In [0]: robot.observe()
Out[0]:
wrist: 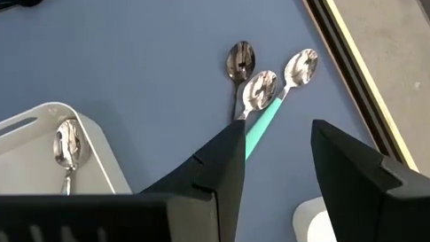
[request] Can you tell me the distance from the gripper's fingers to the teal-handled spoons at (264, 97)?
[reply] 27.8 centimetres
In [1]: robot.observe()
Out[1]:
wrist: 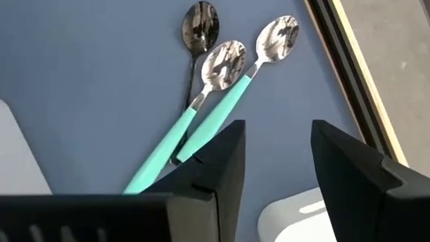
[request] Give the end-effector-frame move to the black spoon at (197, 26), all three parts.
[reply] Left by 7.3 centimetres / up by 1.0 centimetres / forward by 20.7 centimetres
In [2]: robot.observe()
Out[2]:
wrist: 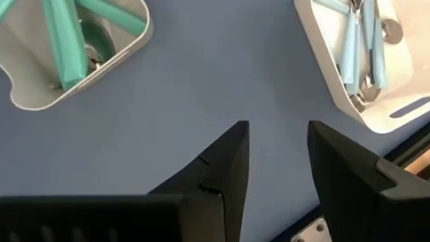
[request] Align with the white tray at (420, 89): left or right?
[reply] Right
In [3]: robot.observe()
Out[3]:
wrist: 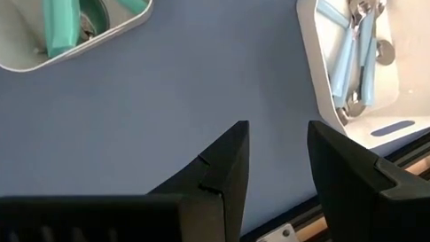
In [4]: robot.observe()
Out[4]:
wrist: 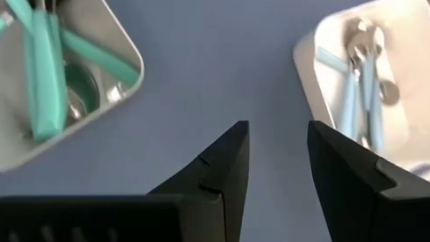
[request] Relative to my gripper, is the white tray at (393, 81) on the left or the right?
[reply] Right
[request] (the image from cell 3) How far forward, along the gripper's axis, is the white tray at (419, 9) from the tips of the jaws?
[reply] 25.1 centimetres
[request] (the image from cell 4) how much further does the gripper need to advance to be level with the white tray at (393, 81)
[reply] 26.0 centimetres
